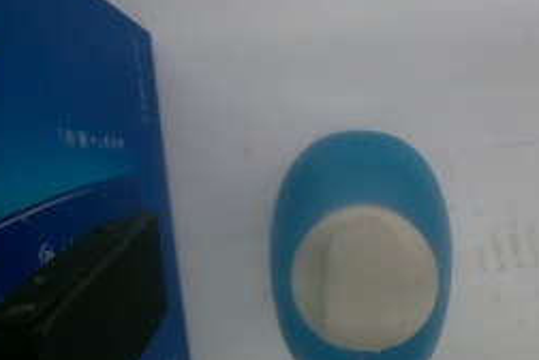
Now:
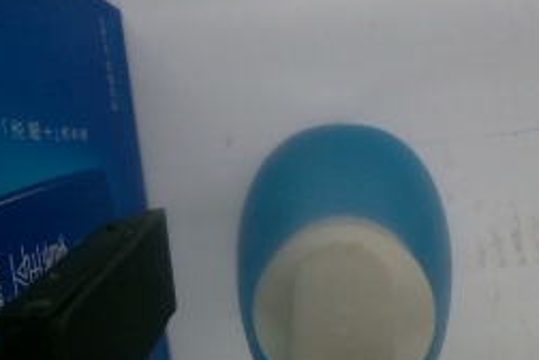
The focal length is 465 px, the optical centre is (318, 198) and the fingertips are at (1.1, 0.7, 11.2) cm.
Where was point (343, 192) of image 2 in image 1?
[359, 180]
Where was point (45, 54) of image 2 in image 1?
[90, 70]
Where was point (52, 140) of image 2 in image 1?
[96, 148]
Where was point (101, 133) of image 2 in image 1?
[134, 143]
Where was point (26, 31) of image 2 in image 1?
[76, 49]
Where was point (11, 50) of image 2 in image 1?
[64, 66]
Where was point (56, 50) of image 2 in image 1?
[99, 67]
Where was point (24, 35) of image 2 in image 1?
[74, 53]
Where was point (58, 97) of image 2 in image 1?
[101, 110]
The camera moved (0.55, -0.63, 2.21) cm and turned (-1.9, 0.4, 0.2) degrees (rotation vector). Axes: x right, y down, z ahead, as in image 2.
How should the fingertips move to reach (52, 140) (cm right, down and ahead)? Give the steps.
Same point in image 1: (96, 148)
Lens distortion: small
Corrected for the turn = (96, 148) rotated by (1.9, -0.4, -0.2) degrees = (91, 133)
Parallax in x = 91 − 52 = 39 px
Pixels from centre = 91 − 318 = -227 px
Depth = (focal length × move right − pixels from centre × move ahead) / parallax = (465 × 0.55 − (-227) × 2.21) / 39 = (255.75 − (-501.67)) / 39 = 757.42 / 39 = 19.4 cm
Right of the camera = (x − centre x) × depth / focal length = (52 − 318) × 19.4 / 465 = -11.1 cm
Down from the camera = (y − centre y) × depth / focal length = (140 − 198) × 19.4 / 465 = -2.4 cm
From the fingertips = (right, down, depth) − fingertips = (-11.1, -2.4, 19.4) − (1.1, 0.7, 11.2) = (-12.2, -3.1, 8.2) cm
Would closing now pinch that exact spot? no
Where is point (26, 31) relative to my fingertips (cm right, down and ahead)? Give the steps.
Same point in image 1: (76, 49)
Lens distortion: small
Corrected for the turn = (76, 49) rotated by (1.9, -0.4, -0.2) degrees = (69, 32)
Parallax in x = 69 − 26 = 43 px
Pixels from centre = 69 − 318 = -249 px
Depth = (focal length × move right − pixels from centre × move ahead) / parallax = (465 × 0.55 − (-249) × 2.21) / 43 = (255.75 − (-550.29)) / 43 = 806.04 / 43 = 18.7 cm
Right of the camera ≈ -11.9 cm
Down from the camera ≈ -6.8 cm
From the fingertips = (right, down, depth) − fingertips = (-11.9, -6.8, 18.7) − (1.1, 0.7, 11.2) = (-13.0, -7.5, 7.5) cm
Would closing now pinch that exact spot? no
